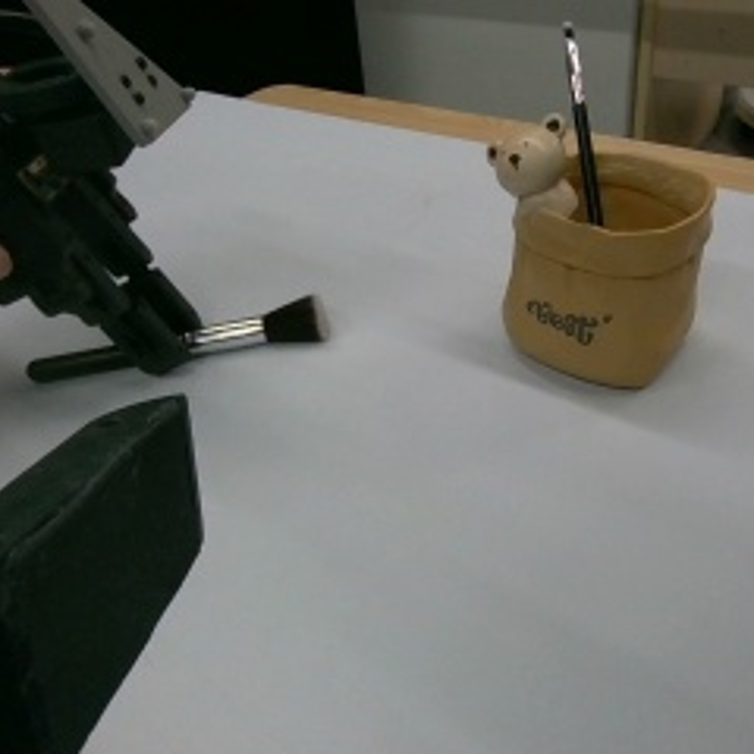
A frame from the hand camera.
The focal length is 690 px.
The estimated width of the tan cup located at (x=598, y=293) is 7.2 cm.
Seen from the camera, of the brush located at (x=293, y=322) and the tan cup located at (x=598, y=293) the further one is the brush.
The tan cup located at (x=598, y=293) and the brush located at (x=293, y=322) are 15.2 cm apart.
